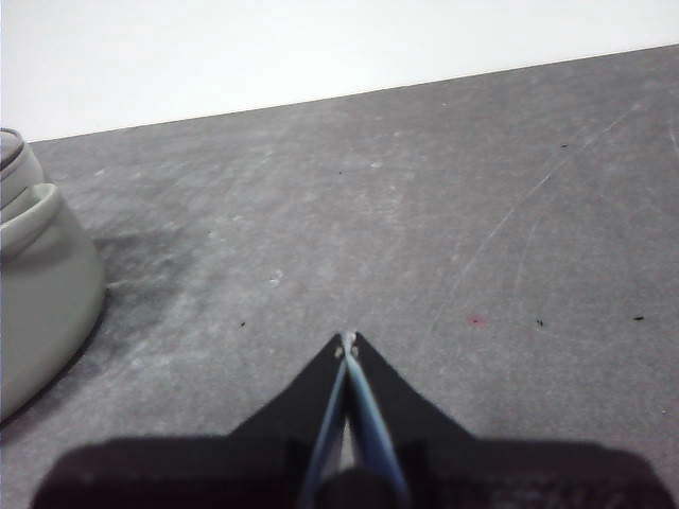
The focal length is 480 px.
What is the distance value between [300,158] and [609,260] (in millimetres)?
364

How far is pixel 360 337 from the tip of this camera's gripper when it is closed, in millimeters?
12

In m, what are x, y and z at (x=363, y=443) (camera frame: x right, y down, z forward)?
(0.003, 0.041, 0.102)

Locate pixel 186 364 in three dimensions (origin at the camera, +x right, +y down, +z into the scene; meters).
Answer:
(-0.106, 0.073, 0.315)

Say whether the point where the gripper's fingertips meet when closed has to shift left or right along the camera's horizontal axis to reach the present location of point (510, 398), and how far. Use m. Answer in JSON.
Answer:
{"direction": "right", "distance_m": 0.083}

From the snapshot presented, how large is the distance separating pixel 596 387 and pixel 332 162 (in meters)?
0.377

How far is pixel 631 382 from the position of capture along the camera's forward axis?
239mm

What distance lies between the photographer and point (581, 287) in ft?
0.984

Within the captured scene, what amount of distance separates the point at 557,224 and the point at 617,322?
0.355ft

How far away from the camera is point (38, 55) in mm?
808

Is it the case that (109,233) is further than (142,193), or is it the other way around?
(142,193)

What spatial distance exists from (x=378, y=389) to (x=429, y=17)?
2.290 ft

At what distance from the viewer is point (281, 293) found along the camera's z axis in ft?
1.176

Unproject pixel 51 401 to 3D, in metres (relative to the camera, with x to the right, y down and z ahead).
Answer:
(-0.191, 0.096, 0.310)

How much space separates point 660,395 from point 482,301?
0.350ft

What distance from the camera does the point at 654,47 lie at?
0.654 meters

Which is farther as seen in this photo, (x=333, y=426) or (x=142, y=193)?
(x=142, y=193)

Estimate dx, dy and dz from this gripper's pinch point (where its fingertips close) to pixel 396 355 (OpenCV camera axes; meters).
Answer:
(0.029, 0.035, 0.151)

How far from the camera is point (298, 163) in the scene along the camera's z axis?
0.561m

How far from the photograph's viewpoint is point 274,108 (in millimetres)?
773

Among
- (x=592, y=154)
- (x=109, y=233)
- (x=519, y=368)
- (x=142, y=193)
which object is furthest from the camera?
(x=142, y=193)

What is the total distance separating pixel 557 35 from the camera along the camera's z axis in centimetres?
66.4

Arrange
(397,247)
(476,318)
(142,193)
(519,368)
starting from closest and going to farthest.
(519,368), (476,318), (397,247), (142,193)

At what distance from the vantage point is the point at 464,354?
27.5 centimetres

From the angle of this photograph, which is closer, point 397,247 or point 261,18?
point 397,247

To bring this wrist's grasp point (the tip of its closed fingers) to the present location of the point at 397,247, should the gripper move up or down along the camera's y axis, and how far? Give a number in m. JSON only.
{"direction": "up", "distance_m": 0.030}

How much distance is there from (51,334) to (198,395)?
10.1 cm
